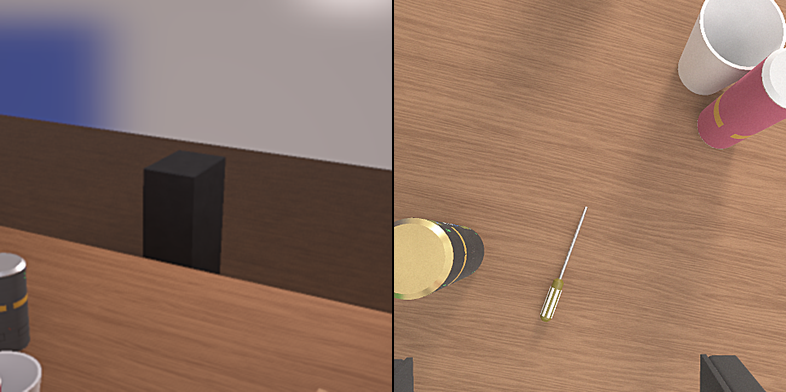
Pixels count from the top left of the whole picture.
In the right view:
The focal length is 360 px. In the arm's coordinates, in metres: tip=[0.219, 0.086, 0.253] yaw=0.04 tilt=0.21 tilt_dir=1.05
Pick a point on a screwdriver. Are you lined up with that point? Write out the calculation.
Screwdriver: pixel (558, 282)
Spot straight below the gripper: (549, 288)
Offset right in the image ~ 0.009 m
Offset up in the image ~ 0.008 m
Image right, in the arm's axes = (cos(yaw), sin(yaw)) = (cos(0.04), sin(0.04)) = (0.999, 0.040)
Image up, in the arm's axes = (-sin(yaw), cos(yaw)) = (-0.040, 0.999)
Move = offset right * image right + offset up * image up = 0.009 * (0.999, 0.040) + 0.008 * (-0.040, 0.999) = (0.009, 0.008) m
Goal = tip + move = (0.219, 0.086) + (0.009, 0.008) = (0.228, 0.094) m
Length of the move = sqrt(0.009**2 + 0.008**2) = 0.012 m
Lined up (within 0.02 m)? 0.012 < 0.02, so yes
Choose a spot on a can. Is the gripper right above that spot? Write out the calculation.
Can: pixel (423, 256)
Spot straight below the gripper: (549, 288)
Offset right in the image ~ -0.084 m
Offset up in the image ~ 0.038 m
Image right, in the arm's axes = (cos(yaw), sin(yaw)) = (cos(0.04), sin(0.04)) = (0.999, 0.040)
Image up, in the arm's axes = (-sin(yaw), cos(yaw)) = (-0.040, 0.999)
Move = offset right * image right + offset up * image up = -0.084 * (0.999, 0.040) + 0.038 * (-0.040, 0.999) = (-0.085, 0.035) m
Goal = tip + move = (0.219, 0.086) + (-0.085, 0.035) = (0.134, 0.121) m
Length of the move = sqrt((-0.085)**2 + 0.035**2) = 0.092 m
Lined up (within 0.02 m)? 0.092 >= 0.02, so no
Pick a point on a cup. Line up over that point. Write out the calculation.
Cup: pixel (733, 40)
Spot straight below the gripper: (549, 288)
Offset right in the image ~ 0.200 m
Offset up in the image ~ 0.270 m
Image right, in the arm's axes = (cos(yaw), sin(yaw)) = (cos(0.04), sin(0.04)) = (0.999, 0.040)
Image up, in the arm's axes = (-sin(yaw), cos(yaw)) = (-0.040, 0.999)
Move = offset right * image right + offset up * image up = 0.200 * (0.999, 0.040) + 0.270 * (-0.040, 0.999) = (0.189, 0.278) m
Goal = tip + move = (0.219, 0.086) + (0.189, 0.278) = (0.408, 0.364) m
Length of the move = sqrt(0.189**2 + 0.278**2) = 0.336 m
Lined up to begin with (within 0.02 m)? 0.336 >= 0.02, so no
